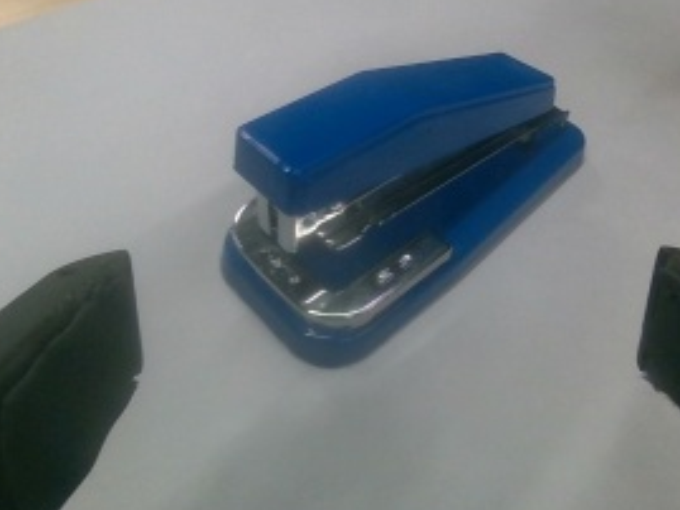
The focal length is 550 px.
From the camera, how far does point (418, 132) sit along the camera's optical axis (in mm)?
137

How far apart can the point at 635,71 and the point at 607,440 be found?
0.179m

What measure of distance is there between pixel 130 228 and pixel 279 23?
5.49 inches

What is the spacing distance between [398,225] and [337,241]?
0.021 m

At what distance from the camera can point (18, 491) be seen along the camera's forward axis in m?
0.061

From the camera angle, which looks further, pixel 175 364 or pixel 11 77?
pixel 11 77

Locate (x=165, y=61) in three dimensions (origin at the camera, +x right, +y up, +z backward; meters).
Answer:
(-0.078, 0.086, -0.240)

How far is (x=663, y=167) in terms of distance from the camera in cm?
20.4

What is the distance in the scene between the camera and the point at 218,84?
230 millimetres

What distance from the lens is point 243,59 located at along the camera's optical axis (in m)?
0.243

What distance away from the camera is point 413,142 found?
0.450ft

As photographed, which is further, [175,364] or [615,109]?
[615,109]

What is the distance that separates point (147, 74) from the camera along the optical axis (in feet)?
0.768

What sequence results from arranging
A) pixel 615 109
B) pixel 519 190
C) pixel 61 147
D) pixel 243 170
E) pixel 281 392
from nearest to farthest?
pixel 243 170 → pixel 281 392 → pixel 519 190 → pixel 61 147 → pixel 615 109

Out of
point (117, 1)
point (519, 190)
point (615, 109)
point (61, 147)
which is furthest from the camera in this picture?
point (117, 1)

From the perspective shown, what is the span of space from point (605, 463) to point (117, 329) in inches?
4.67

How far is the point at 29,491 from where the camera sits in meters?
0.063

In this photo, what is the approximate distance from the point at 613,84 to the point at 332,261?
0.561ft

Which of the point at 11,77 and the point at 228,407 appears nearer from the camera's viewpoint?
the point at 228,407

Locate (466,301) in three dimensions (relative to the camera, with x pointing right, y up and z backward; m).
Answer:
(0.037, -0.014, -0.164)

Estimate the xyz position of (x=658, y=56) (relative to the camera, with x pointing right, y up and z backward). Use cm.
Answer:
(14.8, 9.3, -25.2)

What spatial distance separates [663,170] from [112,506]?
209mm

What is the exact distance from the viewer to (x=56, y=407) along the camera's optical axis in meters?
0.067
